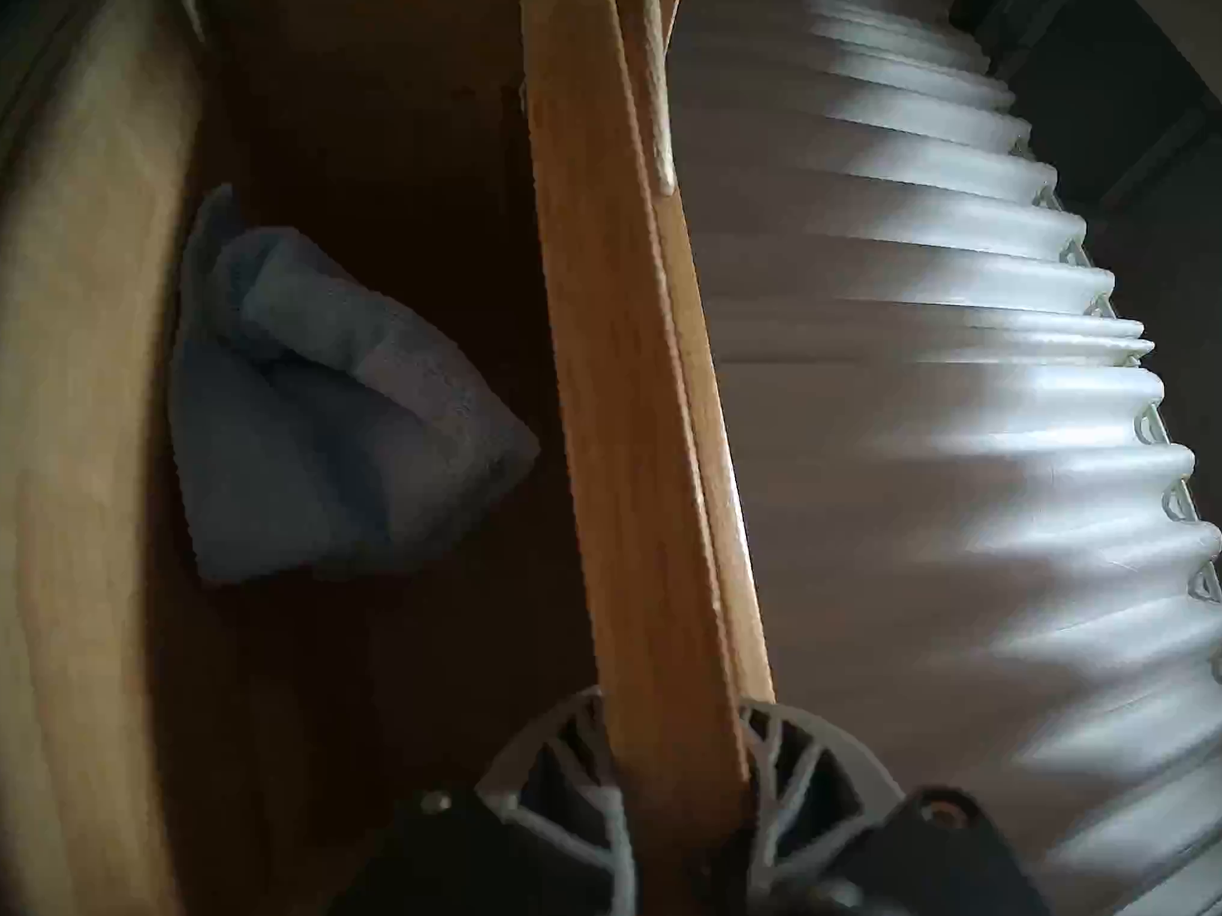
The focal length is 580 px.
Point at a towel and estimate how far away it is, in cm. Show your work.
Position in the image: (341, 438)
Edge pixels: (174, 352), (450, 545)
Size in pixels = √((450 − 174)² + (545 − 352)²) = 337 px
Real size ≈ 13.6 cm
Distance from the camera = focal length × real size ÷ size in pixels = 580 × 13.6 ÷ 337 = 23.4 cm
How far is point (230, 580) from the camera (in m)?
0.204
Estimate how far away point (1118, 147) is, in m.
1.990
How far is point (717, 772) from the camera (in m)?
0.092
